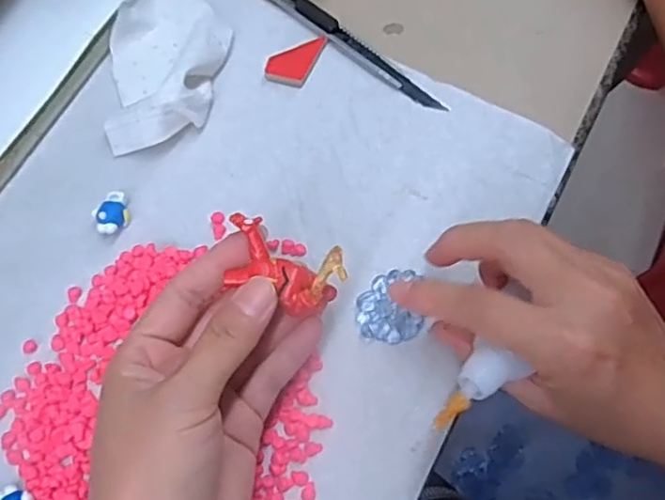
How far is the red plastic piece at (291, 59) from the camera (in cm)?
34.1
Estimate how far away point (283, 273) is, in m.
0.24
